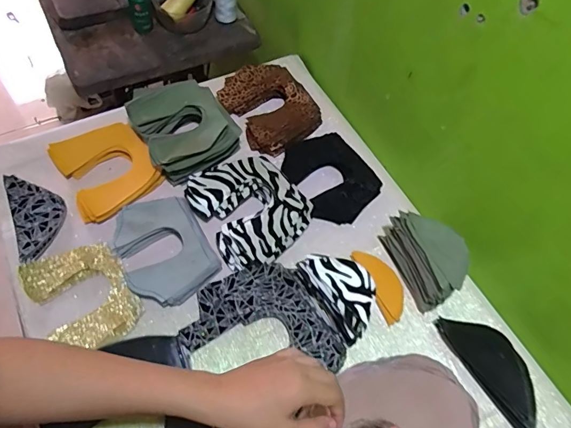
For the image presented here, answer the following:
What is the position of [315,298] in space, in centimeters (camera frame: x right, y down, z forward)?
(4.0, 11.7, 60.4)

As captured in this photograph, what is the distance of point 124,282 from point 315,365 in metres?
0.307

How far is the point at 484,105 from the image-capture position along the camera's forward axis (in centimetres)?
53.7

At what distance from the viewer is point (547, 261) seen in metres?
0.529

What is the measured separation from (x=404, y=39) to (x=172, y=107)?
368mm

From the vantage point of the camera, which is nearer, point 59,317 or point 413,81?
point 59,317

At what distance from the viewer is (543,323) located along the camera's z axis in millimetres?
551

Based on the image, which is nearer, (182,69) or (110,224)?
(110,224)

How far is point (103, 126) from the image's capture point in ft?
2.345

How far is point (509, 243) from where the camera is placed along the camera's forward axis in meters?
0.574

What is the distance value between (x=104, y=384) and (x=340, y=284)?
1.028ft

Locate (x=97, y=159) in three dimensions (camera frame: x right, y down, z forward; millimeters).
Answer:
(-312, -91, 681)

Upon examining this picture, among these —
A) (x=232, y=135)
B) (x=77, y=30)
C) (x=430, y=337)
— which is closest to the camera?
(x=430, y=337)

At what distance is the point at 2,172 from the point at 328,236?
0.530 metres

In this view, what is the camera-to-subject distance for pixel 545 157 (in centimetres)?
49.5

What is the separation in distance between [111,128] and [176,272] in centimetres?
28.5

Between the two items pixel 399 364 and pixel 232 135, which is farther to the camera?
pixel 232 135

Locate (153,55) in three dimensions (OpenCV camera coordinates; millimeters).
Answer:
(-264, -316, 830)

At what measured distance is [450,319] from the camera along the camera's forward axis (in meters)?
0.620

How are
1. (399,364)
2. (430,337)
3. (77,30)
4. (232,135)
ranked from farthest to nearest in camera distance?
(77,30), (232,135), (430,337), (399,364)

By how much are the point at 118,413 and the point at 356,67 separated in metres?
0.630

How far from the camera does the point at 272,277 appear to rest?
0.595 meters

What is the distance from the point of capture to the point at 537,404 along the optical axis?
0.582m
